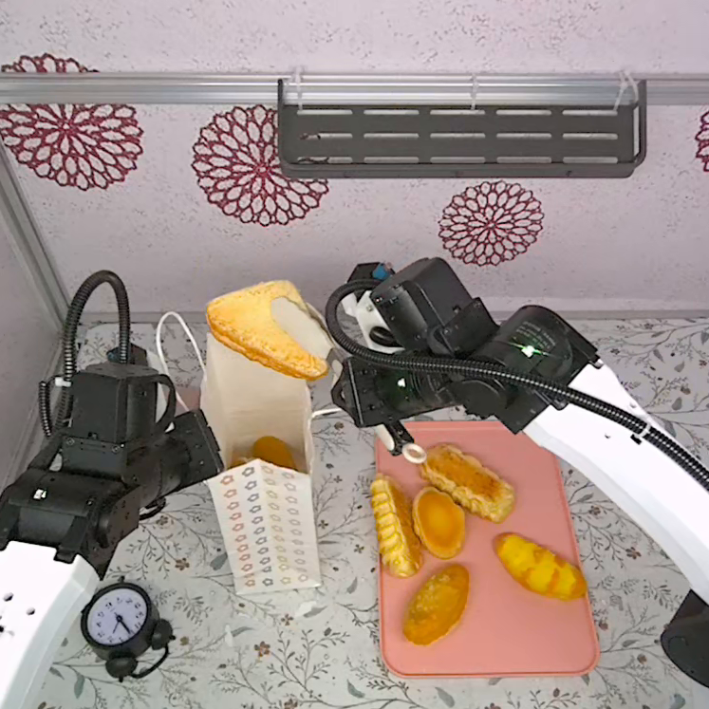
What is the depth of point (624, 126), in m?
0.947
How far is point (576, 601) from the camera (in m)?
0.901
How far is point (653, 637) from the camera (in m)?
0.885
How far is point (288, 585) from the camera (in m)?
0.915
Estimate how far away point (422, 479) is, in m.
1.006
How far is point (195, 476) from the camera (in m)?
0.669
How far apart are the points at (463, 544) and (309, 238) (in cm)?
54.9
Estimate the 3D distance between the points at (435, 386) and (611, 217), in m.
0.722
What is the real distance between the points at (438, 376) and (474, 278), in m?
0.714
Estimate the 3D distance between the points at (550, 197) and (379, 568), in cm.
62.9
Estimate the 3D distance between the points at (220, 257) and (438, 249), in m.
0.369
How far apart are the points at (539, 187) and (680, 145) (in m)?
0.208
